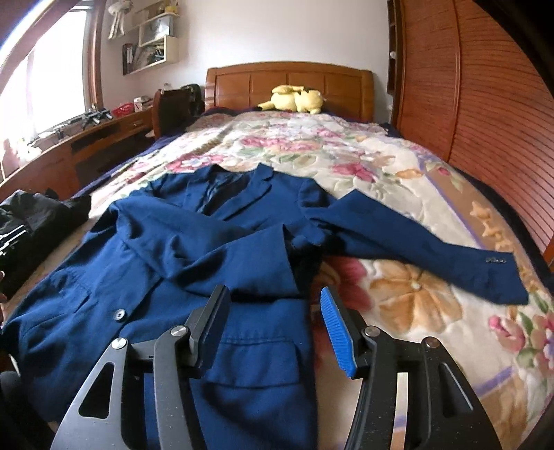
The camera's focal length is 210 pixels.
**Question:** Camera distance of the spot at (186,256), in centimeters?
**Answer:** 29.5

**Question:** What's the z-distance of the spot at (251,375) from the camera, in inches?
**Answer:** 6.7

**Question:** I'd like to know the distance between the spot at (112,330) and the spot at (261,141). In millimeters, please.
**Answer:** 910

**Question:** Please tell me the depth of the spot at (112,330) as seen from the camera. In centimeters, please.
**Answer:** 19.1

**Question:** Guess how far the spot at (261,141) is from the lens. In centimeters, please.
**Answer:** 91.0

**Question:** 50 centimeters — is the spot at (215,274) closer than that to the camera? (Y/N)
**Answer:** Y

